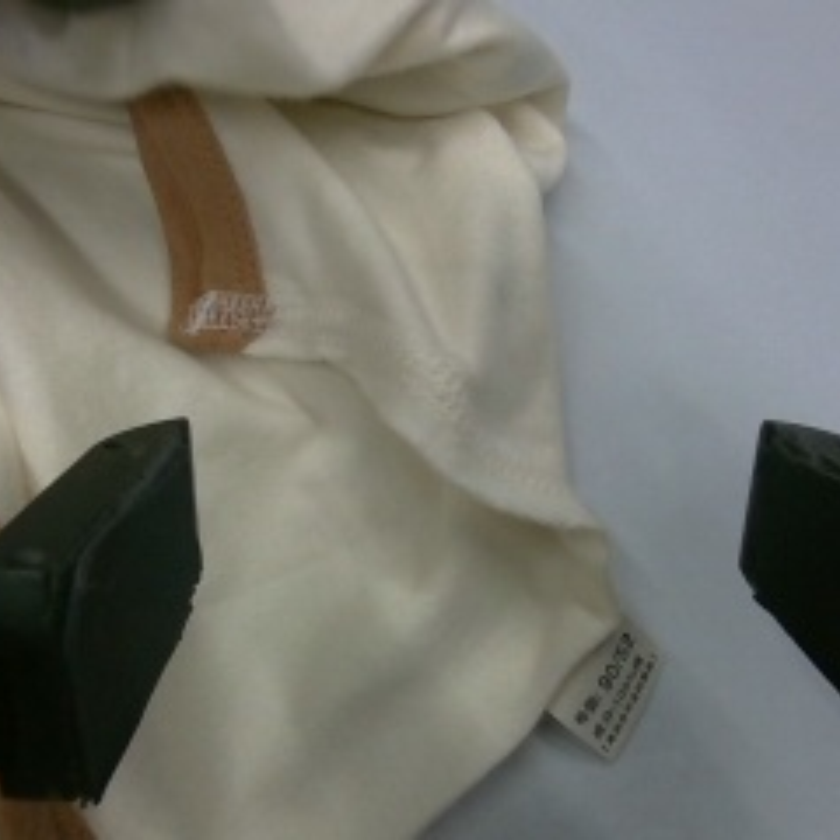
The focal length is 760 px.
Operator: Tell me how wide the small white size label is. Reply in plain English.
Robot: The width across the small white size label works out to 0.012 m.
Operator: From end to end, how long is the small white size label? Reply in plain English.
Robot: End to end, the small white size label spans about 0.019 m.
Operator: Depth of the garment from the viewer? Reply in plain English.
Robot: The distance between the lens and the garment is 0.103 m.
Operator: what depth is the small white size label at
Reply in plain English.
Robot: From where the picture was taken, the small white size label is about 0.119 m away.
